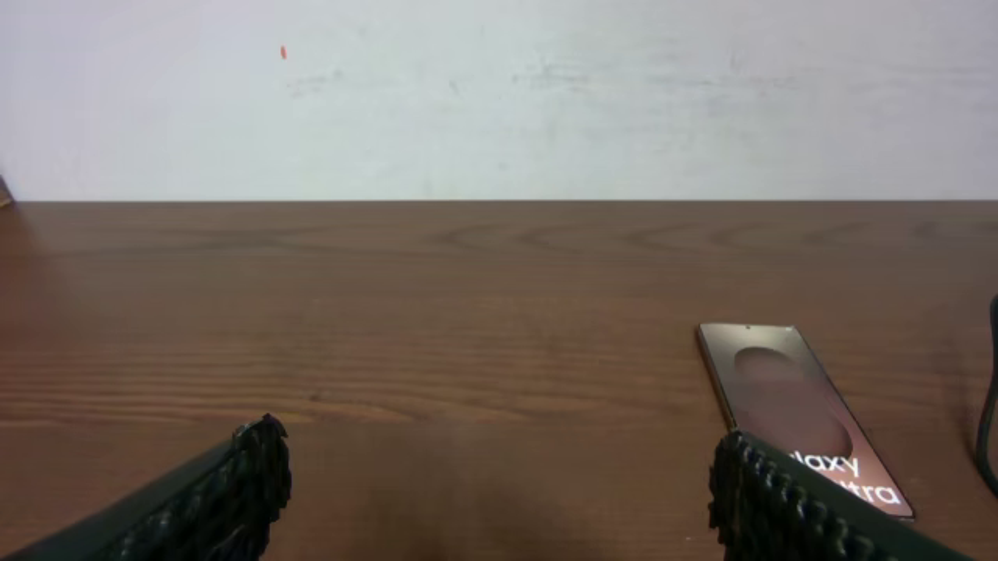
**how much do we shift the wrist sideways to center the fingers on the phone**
right by 18.3 cm

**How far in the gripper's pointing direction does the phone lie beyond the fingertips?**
19.1 cm

